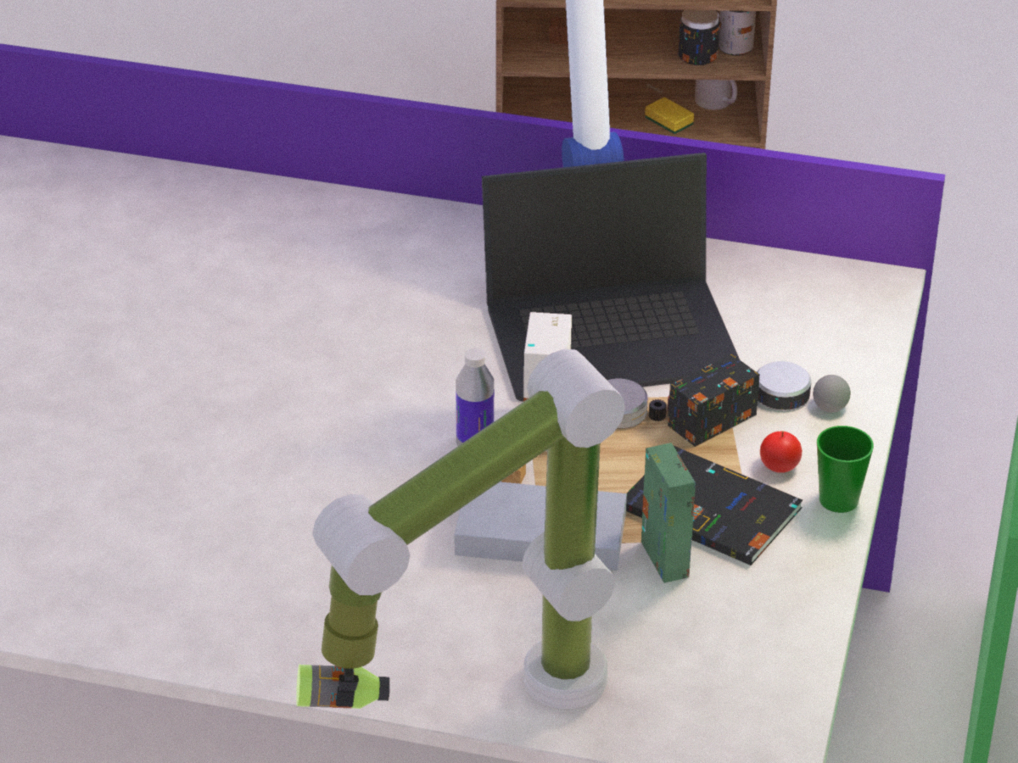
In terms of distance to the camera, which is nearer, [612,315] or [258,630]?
[258,630]

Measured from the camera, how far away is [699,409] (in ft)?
12.498

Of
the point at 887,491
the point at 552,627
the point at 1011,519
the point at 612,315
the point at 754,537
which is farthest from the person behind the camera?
the point at 887,491

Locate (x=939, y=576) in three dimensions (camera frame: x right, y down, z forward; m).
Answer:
(0.771, 0.349, 4.678)

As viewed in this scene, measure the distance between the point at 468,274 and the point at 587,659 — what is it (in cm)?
94.9

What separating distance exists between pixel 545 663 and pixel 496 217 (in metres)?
0.876

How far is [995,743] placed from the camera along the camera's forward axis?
4.356 metres

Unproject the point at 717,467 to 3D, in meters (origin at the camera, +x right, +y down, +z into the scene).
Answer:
(0.303, 0.125, 3.793)

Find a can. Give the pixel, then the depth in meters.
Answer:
(784,386), 3.911 meters

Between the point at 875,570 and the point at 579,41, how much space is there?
1185 millimetres

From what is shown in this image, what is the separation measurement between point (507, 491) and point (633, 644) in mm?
321

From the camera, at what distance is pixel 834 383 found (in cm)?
388.4

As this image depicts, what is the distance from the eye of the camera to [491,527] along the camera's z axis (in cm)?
365.0

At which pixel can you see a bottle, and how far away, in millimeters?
(473,396), 3772 millimeters

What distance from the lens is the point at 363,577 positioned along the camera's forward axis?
3.089m

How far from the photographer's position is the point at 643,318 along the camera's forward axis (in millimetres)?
4077

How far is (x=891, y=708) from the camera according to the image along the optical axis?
441.9 cm

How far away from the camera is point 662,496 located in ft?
11.637
